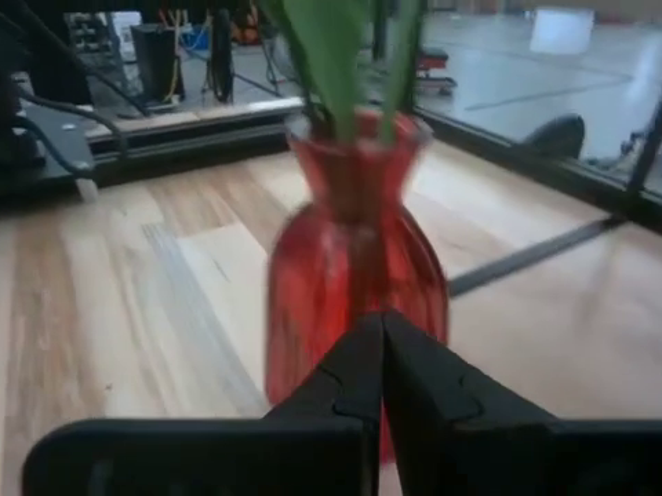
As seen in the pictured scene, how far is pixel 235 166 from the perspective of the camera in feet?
1.242

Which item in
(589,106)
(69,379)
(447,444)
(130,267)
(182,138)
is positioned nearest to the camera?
(447,444)

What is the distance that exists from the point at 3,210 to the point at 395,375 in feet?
1.096

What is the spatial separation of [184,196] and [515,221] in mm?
234

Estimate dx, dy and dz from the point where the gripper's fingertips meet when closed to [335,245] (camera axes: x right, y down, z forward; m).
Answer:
(-0.011, -0.020, 0.008)

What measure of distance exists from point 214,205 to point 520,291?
207mm

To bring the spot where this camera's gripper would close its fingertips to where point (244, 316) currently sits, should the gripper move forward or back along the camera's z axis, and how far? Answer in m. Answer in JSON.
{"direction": "forward", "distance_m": 0.108}

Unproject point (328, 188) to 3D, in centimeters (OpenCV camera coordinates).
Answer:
(0.0, -1.5, 11.0)

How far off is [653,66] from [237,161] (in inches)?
183.45

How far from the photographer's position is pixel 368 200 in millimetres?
111

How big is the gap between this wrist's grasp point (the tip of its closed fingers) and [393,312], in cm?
0.5

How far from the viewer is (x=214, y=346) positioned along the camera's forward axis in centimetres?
20.0

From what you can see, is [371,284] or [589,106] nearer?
[371,284]

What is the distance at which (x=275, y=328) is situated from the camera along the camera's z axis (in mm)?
141

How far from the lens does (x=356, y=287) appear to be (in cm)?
11.6

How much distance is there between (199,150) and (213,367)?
232 mm

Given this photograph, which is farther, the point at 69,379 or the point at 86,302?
the point at 86,302

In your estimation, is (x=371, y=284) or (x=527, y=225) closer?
(x=371, y=284)

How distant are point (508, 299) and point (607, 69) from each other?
4722 millimetres

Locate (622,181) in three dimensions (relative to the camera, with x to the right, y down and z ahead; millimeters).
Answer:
(199, -46, 300)

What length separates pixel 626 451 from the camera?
3.5 cm

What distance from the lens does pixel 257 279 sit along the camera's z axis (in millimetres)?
242

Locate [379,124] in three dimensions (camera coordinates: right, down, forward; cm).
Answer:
(1.2, -2.9, 10.5)

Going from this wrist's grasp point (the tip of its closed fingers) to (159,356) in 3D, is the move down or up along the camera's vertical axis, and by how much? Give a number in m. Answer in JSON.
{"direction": "down", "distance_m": 0.028}

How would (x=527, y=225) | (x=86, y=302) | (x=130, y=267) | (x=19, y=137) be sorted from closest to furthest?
(x=86, y=302)
(x=130, y=267)
(x=527, y=225)
(x=19, y=137)

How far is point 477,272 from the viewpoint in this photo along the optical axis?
24.7 centimetres

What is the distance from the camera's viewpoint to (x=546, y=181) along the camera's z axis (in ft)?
1.123
